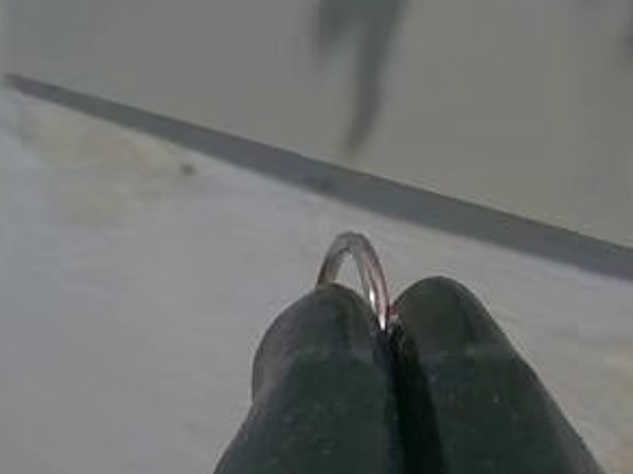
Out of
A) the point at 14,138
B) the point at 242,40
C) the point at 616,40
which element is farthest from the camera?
the point at 14,138

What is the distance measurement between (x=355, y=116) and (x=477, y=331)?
212 mm

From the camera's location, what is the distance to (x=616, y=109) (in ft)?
0.82

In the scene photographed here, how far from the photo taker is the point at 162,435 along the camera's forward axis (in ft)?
1.25

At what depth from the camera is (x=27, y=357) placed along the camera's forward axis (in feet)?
1.34

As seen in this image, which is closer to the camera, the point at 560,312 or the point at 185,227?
the point at 560,312

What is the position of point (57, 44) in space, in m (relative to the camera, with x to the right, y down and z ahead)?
(-0.100, -0.074, 0.343)

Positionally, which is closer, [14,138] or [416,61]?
[416,61]

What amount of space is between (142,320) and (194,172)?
2.91 inches

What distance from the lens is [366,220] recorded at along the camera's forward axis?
0.986 feet

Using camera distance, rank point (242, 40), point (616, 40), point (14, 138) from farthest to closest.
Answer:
point (14, 138), point (242, 40), point (616, 40)

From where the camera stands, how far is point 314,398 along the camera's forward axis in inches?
2.81

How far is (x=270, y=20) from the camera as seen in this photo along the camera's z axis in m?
0.29

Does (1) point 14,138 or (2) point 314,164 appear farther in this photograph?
(1) point 14,138

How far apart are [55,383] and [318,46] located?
21.2cm

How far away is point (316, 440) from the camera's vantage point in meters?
0.07

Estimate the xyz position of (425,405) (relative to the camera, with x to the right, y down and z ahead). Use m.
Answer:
(0.009, 0.014, 0.073)

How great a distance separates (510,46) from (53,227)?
0.21 m

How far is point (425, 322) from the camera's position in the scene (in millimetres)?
85

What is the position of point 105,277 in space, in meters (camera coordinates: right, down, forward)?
(-0.089, 0.017, 0.370)

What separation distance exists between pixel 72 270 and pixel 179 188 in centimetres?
7.4

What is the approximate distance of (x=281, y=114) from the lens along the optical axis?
11.89 inches

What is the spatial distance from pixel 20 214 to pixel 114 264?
5.3cm
